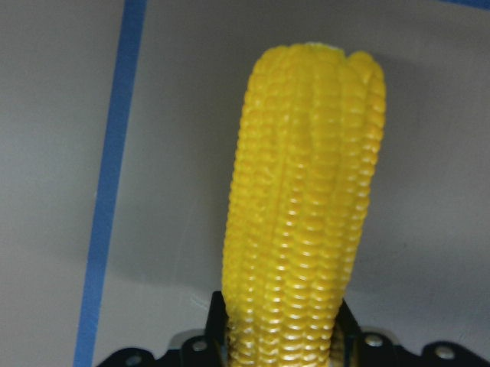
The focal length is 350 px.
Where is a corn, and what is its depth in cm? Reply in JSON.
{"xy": [310, 135], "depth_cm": 10.9}
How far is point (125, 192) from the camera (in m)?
0.168
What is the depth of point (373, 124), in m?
0.112
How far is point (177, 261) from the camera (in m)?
0.170
